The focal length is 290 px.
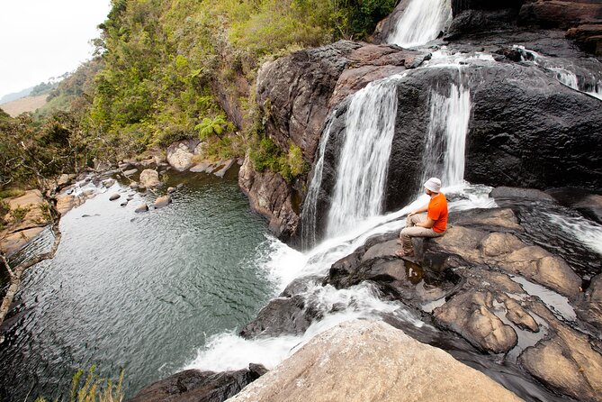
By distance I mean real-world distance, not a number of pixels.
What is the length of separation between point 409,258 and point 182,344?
278 inches

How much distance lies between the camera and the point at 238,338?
26.6ft

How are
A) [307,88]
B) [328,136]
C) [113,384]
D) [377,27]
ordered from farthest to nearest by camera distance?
[377,27] → [307,88] → [328,136] → [113,384]

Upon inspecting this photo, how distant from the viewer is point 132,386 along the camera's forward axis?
7.68 metres

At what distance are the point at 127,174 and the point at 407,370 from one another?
95.9ft

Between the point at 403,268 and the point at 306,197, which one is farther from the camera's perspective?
the point at 306,197

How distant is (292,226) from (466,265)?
850 cm

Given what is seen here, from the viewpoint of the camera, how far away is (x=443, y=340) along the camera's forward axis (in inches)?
177

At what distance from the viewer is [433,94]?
8.94 m

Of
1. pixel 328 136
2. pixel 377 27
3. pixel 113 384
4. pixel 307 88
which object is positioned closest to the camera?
pixel 113 384

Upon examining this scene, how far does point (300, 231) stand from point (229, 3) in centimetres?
2370

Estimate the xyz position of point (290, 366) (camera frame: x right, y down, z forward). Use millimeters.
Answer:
(-137, 2092, 3670)

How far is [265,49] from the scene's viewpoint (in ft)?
57.2

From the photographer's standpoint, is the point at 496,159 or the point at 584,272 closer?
the point at 584,272

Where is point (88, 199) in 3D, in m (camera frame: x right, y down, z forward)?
(-17.34, -0.11, 23.66)

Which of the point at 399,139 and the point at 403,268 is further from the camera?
the point at 399,139

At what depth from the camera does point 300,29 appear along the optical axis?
55.1 ft

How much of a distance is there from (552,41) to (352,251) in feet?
35.7

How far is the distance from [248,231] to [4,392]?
9.26m

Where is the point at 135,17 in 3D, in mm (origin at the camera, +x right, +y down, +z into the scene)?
(-22646, -25046, 39625)

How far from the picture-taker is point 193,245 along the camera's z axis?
13.8 m

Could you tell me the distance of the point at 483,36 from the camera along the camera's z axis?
502 inches

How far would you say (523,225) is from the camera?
6.22 m
